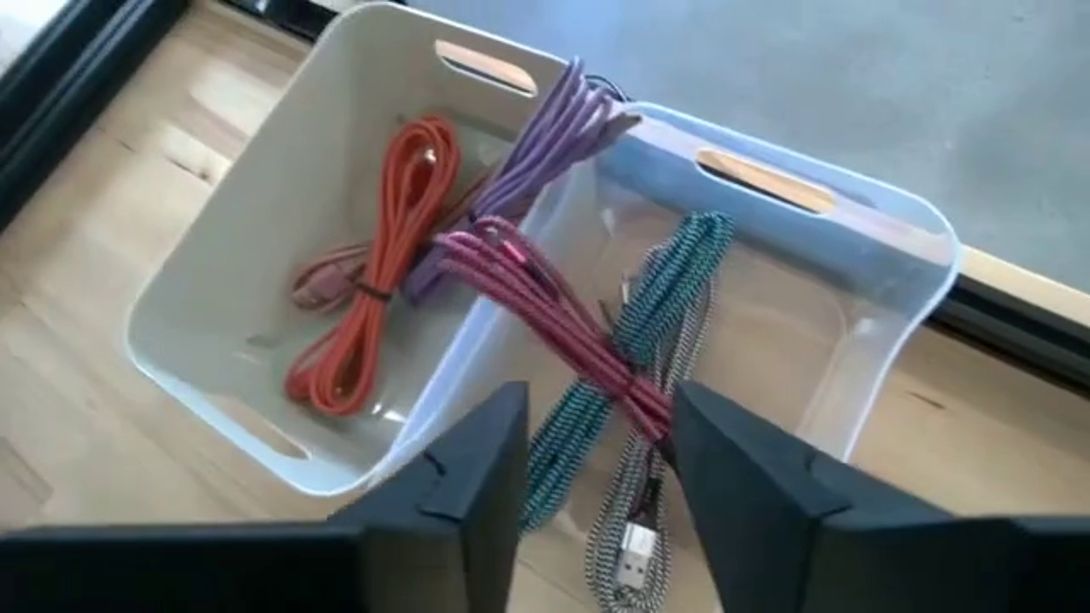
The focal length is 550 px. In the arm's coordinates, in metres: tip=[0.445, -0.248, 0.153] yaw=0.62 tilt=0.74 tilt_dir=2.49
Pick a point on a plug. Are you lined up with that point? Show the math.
Plug: at (641, 537)
Spot straight below the gripper: (665, 458)
Gap right in the picture ~ -0.009 m
Gap up in the picture ~ -0.032 m
Picture right, in the arm's axes = (cos(yaw), sin(yaw)) = (cos(0.62), sin(0.62)) = (0.814, 0.581)
Picture up, in the arm's axes = (-sin(yaw), cos(yaw)) = (-0.581, 0.814)
Move = gap right * picture right + gap up * picture up = -0.009 * (0.814, 0.581) + (-0.032) * (-0.581, 0.814) = (0.011, -0.031) m
Goal = tip + move = (0.445, -0.248) + (0.011, -0.031) = (0.456, -0.279) m
Distance to move = sqrt(0.011**2 + (-0.031)**2) = 0.033 m
Lined up (within 0.02 m)? 0.033 >= 0.02, so no
